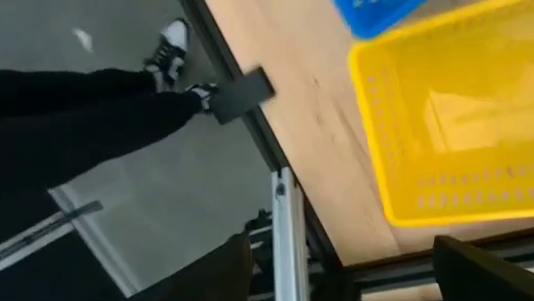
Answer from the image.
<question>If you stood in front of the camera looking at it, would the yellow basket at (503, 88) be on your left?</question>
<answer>yes</answer>
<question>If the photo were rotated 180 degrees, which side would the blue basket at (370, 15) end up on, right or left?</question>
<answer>left</answer>
